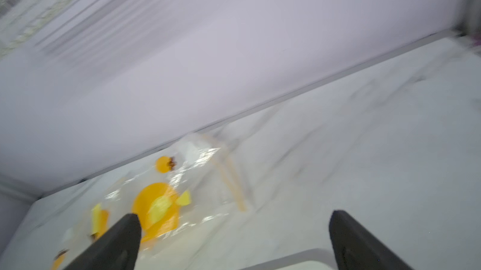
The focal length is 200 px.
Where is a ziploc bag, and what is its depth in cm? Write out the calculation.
Position in the image: (197, 191)
Edge pixels: (60, 250), (234, 163)
Apparent span = √((234 - 60)² + (250 - 163)²) = 195 px
Real span ≈ 32.8 cm
Distance = focal length × real span / apparent span = 200 × 32.8 / 195 = 33.6 cm
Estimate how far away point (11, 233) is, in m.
0.58
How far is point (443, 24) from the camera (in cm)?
36.1
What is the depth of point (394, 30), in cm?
36.4
